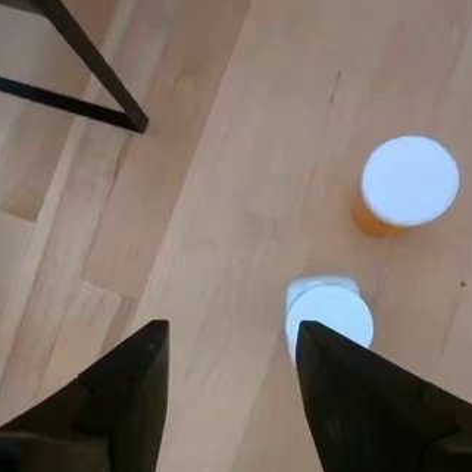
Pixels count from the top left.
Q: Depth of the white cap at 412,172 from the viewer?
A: The camera is 234mm from the white cap at 412,172.
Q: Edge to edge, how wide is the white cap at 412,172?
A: Looks like 46mm.
